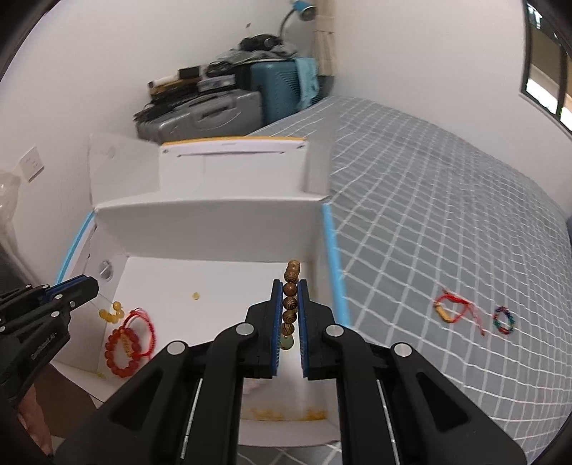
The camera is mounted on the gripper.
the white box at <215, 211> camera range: 0.248 metres
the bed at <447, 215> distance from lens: 0.452 metres
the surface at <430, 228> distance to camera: 0.412 metres
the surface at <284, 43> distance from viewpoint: 0.727 metres
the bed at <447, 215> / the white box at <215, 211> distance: 0.523 metres
